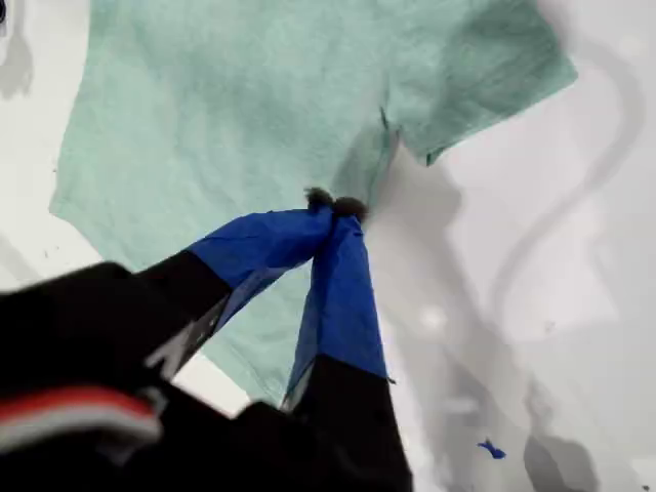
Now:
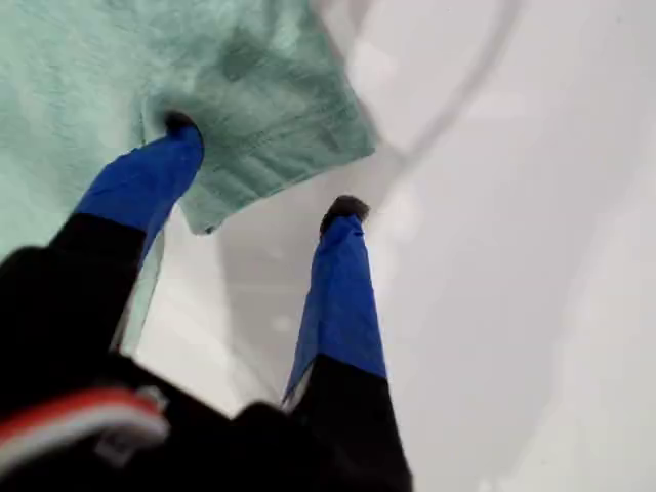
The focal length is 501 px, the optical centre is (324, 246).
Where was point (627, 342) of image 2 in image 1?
out of view
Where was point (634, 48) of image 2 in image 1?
out of view
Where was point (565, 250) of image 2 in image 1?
out of view
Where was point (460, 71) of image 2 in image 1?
out of view
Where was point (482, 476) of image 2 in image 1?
out of view
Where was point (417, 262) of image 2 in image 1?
[634, 209]
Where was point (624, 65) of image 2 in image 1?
out of view
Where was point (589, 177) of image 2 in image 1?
out of view
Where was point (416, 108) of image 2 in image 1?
[641, 58]
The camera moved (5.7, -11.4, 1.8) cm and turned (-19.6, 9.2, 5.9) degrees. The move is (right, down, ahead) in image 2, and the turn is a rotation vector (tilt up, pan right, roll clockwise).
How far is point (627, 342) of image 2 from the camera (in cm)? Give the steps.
In image 1: out of view, so can't triangulate
Depth ≈ 20.9 cm
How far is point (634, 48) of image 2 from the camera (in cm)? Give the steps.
In image 1: out of view, so can't triangulate
Depth ≈ 15.1 cm
